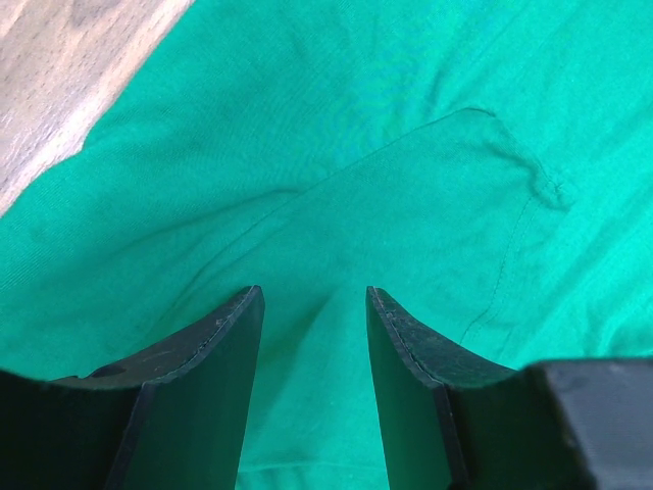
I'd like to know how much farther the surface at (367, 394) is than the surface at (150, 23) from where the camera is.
60 mm

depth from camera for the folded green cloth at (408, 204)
170 mm

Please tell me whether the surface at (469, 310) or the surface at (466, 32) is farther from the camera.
the surface at (469, 310)

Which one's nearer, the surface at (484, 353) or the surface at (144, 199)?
the surface at (144, 199)

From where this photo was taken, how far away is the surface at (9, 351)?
139 mm

